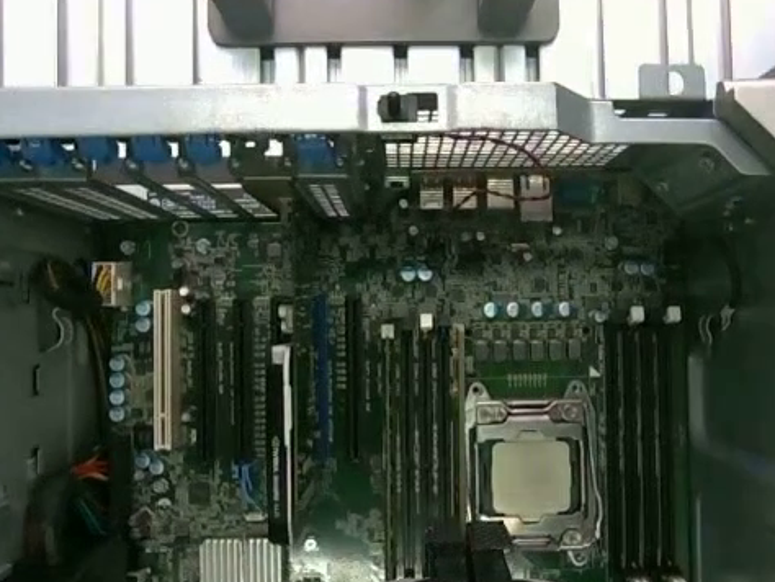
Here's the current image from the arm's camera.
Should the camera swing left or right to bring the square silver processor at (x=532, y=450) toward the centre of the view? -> right
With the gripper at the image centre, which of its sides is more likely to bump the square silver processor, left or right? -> right
